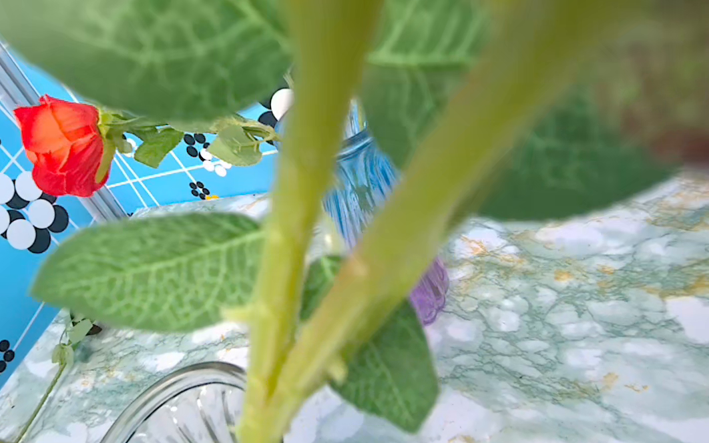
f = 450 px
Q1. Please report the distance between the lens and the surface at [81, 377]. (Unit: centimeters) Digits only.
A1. 52.1

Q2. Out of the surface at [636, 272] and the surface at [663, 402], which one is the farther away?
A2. surface at [636, 272]

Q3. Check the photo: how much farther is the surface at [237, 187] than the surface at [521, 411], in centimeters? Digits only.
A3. 33.7

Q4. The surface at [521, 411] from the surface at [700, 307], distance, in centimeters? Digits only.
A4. 16.7

